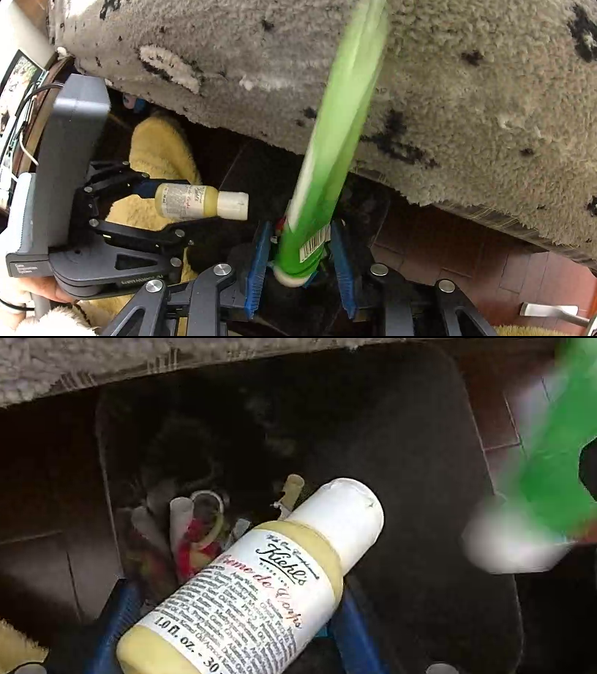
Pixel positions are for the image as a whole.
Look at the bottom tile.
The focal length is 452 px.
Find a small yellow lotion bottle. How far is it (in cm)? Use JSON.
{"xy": [239, 626], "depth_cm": 8.6}
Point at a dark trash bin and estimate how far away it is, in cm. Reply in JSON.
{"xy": [444, 414], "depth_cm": 21.9}
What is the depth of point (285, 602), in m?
0.092
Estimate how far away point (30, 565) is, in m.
0.385
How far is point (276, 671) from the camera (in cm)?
8.9
